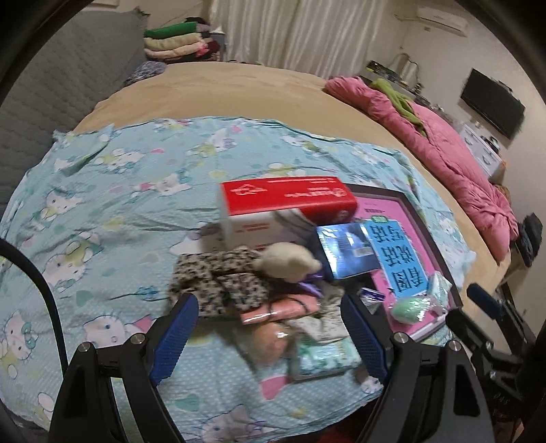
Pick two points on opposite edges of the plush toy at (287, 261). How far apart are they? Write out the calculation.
Physical size ≈ 3.6 cm
Opposite edges: (282, 279), (294, 243)
Size in pixels = sqrt((294 - 282)^2 + (279 - 243)^2) = 38 px
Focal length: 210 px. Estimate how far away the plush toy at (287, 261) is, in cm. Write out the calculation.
Depth = focal length * physical size / size in pixels = 210 * 3.6 / 38 = 19.9 cm
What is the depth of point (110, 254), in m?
0.233
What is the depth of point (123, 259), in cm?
23.2
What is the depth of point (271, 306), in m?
0.201
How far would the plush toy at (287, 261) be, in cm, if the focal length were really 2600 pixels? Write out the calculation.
Depth = focal length * physical size / size in pixels = 2600 * 3.6 / 38 = 246.3 cm
